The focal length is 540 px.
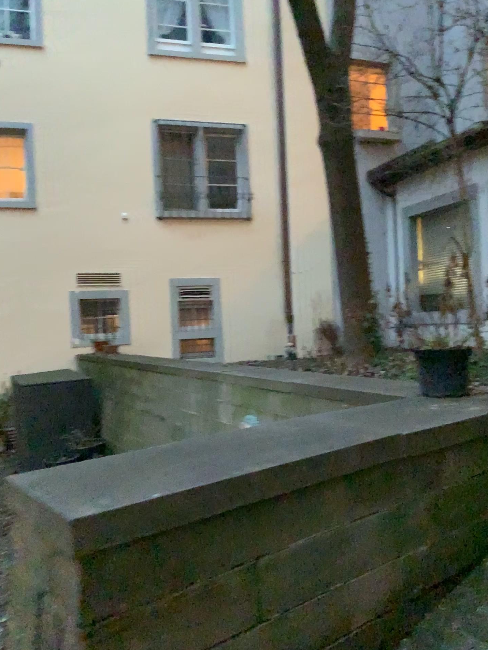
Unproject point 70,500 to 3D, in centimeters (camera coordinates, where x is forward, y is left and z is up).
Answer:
(115, 37, -37)

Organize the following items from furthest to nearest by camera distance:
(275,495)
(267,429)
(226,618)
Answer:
(267,429) > (275,495) > (226,618)

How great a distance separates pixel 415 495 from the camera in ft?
6.04

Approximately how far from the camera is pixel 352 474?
65.0 inches

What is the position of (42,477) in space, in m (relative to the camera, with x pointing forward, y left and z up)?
(1.34, 0.50, -0.38)

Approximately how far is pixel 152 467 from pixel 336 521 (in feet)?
1.89

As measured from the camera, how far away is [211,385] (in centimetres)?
433

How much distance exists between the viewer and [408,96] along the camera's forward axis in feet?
14.8

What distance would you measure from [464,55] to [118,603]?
437cm

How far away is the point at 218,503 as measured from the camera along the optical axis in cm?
134

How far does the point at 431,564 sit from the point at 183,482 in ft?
3.60

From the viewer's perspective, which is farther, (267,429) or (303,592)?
(267,429)

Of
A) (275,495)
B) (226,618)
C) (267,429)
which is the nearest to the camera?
(226,618)

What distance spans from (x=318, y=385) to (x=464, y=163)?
259 cm

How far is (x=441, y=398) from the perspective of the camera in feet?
8.10

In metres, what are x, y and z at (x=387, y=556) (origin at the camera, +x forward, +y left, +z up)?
(1.73, -0.46, -0.74)

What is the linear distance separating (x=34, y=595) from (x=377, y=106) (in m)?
4.38

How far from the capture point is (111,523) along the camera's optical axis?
3.82 ft

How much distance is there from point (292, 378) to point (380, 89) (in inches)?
103

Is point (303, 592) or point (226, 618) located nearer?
point (226, 618)

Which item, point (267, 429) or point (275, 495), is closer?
point (275, 495)

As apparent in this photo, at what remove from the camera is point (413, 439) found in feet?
6.01

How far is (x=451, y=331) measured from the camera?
258cm
